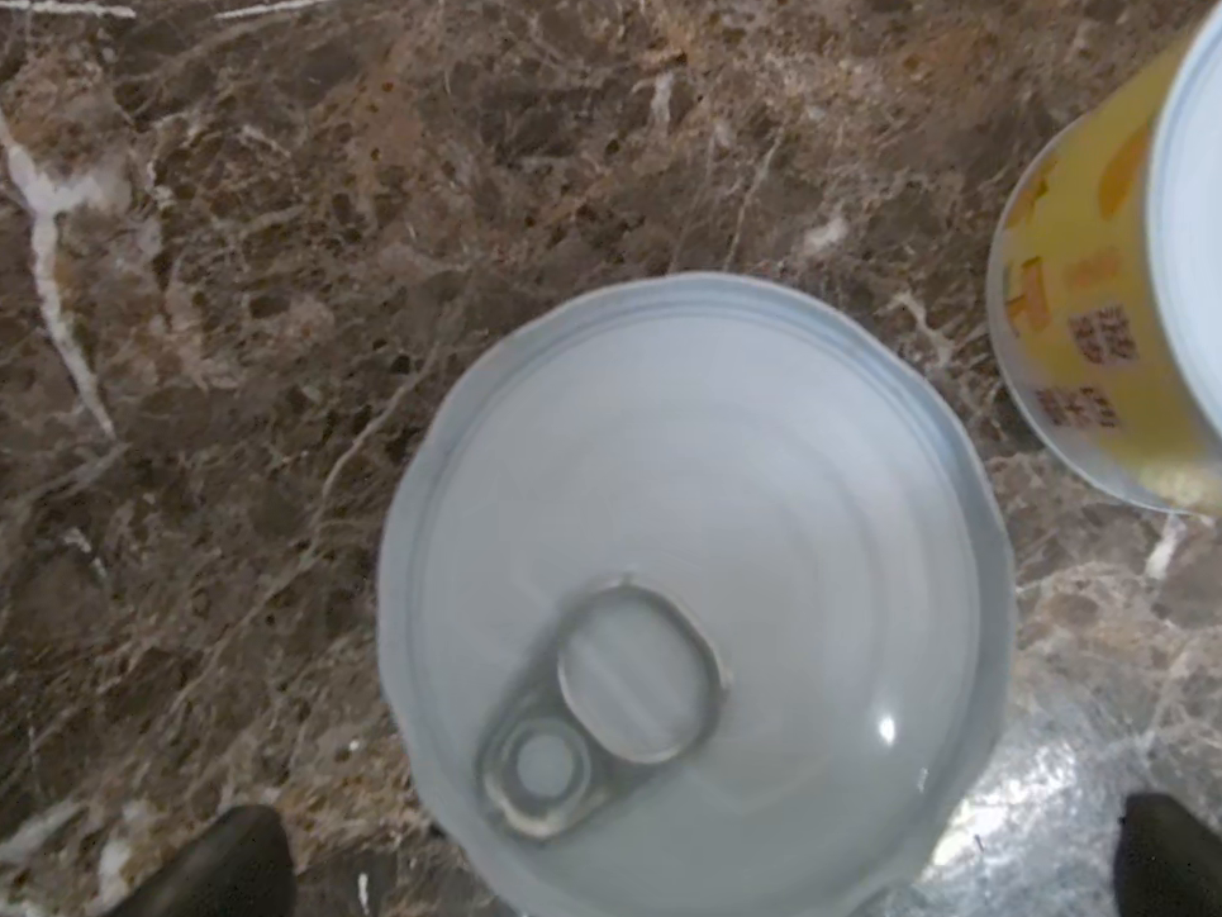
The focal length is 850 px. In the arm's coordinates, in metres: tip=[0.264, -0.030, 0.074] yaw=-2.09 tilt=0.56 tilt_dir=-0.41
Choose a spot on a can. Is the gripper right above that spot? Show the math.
Can: at (697, 561)
Going straight down, the gripper lands at: (693, 825)
Gap right in the picture ≈ 0.001 m
Gap up in the picture ≈ 0.029 m
Picture right, in the arm's axes = (cos(yaw), sin(yaw)) = (cos(-2.09), sin(-2.09)) = (-0.496, -0.868)
Picture up, in the arm's axes = (-sin(yaw), cos(yaw)) = (0.868, -0.496)
Move = gap right · picture right + gap up · picture up = 0.001 · (-0.496, -0.868) + 0.029 · (0.868, -0.496) = (0.025, -0.015) m
Goal = tip + move = (0.264, -0.030) + (0.025, -0.015) = (0.289, -0.045) m
Distance to move = √(0.025² + (-0.015)²) = 0.029 m
Lined up (within 0.02 m)? 0.029 ≥ 0.02, so no
